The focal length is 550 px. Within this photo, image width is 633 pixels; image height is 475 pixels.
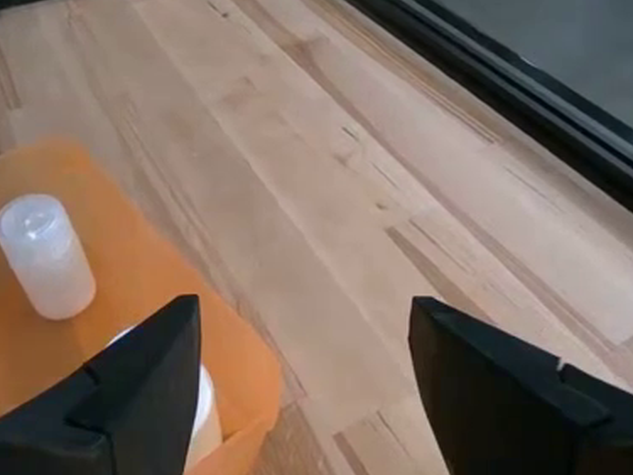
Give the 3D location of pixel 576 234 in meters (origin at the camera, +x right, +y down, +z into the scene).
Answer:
(0.147, -0.002, 0.329)

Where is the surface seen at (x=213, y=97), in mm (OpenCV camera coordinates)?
(-78, -106, 407)

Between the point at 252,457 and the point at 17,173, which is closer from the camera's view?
the point at 252,457

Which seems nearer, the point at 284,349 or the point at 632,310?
the point at 284,349

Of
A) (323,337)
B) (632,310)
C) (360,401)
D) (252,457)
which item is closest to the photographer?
(252,457)

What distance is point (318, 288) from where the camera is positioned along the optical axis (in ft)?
0.965

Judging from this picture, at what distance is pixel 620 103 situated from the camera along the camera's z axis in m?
2.079

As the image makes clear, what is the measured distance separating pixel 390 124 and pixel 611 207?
0.478 feet

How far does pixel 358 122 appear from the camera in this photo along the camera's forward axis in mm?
392

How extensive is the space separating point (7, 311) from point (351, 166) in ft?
0.723

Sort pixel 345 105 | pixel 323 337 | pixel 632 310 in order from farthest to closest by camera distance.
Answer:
pixel 345 105 → pixel 632 310 → pixel 323 337

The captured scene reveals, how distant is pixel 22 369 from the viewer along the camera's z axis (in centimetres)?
25.1

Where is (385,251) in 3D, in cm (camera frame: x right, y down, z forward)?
(3.8, 0.7, 31.4)

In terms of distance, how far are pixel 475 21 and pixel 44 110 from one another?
241.6cm

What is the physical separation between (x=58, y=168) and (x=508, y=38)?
8.025 feet

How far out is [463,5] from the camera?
2559 mm

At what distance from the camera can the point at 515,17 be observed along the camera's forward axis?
8.185 ft

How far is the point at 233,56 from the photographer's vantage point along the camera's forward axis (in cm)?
44.7

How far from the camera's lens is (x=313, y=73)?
43.3cm

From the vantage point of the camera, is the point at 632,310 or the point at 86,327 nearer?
the point at 86,327

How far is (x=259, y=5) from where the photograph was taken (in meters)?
0.508

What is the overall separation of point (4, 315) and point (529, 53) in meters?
2.403

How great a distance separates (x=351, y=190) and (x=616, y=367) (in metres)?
0.166
